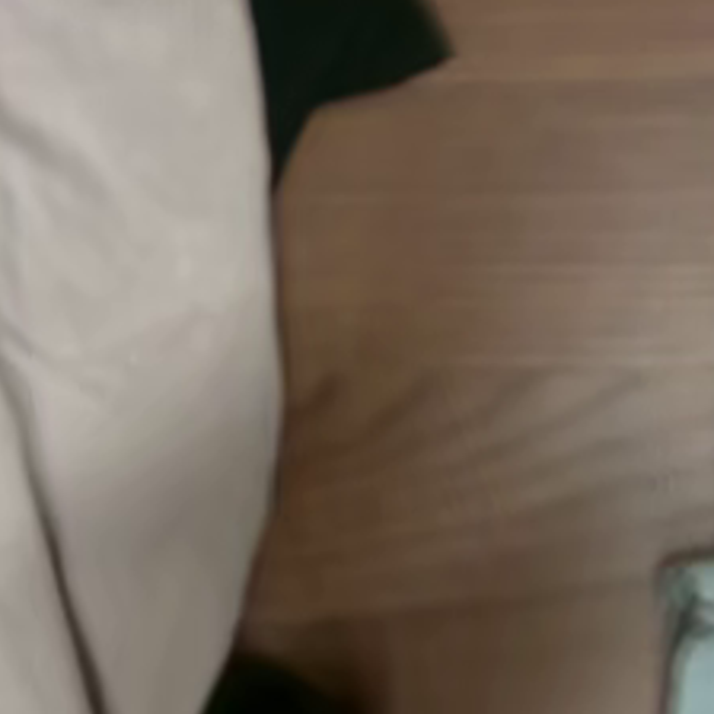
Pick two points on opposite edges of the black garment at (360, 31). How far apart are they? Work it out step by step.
Physical size ~ 5.5 cm
Edges: (258, 47), (435, 21)
Size in the image = sqrt((435 - 258)**2 + (47 - 21)**2) = 179 px
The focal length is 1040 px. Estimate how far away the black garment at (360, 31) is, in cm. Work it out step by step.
Depth = focal length * physical size / size in the image = 1040 * 5.5 / 179 = 32.0 cm
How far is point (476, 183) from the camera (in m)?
0.325
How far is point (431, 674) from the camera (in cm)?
33.5
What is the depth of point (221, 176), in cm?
30.6
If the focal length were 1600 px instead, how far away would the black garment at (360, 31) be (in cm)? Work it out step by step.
Depth = focal length * physical size / size in the image = 1600 * 5.5 / 179 = 49.2 cm
